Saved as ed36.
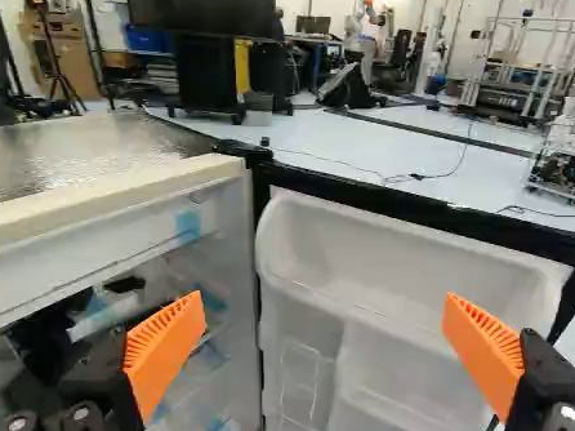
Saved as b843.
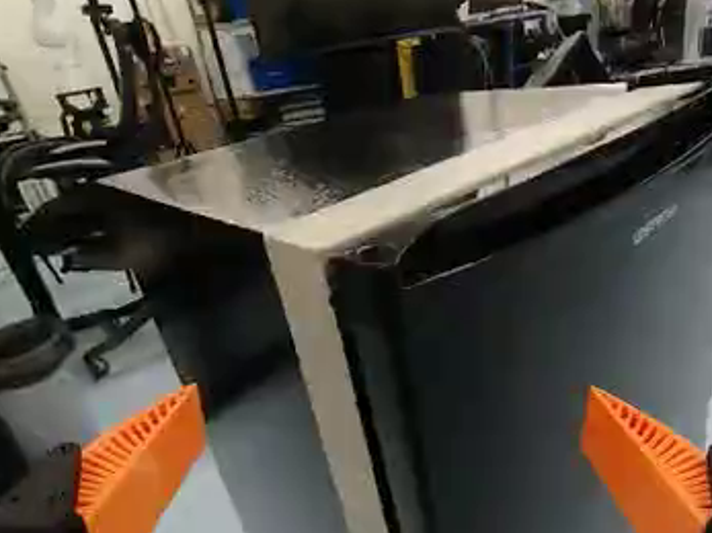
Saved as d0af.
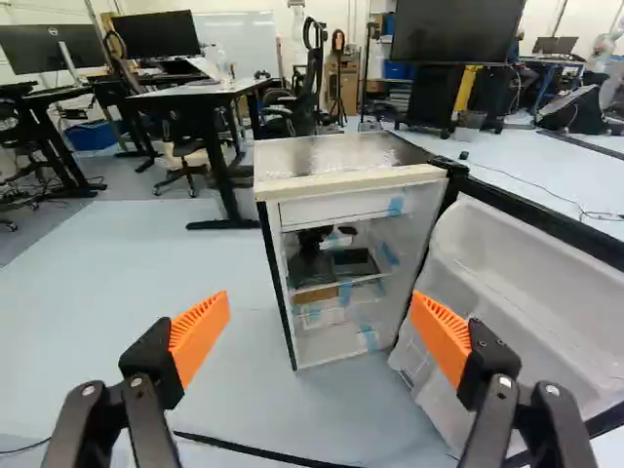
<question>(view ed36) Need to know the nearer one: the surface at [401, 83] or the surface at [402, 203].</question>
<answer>The nearer one is the surface at [402, 203].</answer>
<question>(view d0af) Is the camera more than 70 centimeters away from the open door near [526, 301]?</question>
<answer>No.</answer>
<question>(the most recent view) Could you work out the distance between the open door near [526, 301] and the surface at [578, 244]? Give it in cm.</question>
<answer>Roughly 13 centimeters in a straight line.</answer>
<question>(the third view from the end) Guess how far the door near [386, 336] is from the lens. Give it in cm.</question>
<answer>Depth: 41 centimeters.</answer>
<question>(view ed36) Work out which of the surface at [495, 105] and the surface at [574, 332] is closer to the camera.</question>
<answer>The surface at [574, 332] is nearer.</answer>
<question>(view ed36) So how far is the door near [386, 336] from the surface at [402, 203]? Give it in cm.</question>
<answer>Approximately 19 centimeters.</answer>
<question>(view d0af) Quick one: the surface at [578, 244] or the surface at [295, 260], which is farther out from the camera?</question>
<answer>The surface at [295, 260] sits farther back.</answer>
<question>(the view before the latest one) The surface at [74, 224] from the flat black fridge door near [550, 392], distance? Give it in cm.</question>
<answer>164 centimeters or so.</answer>
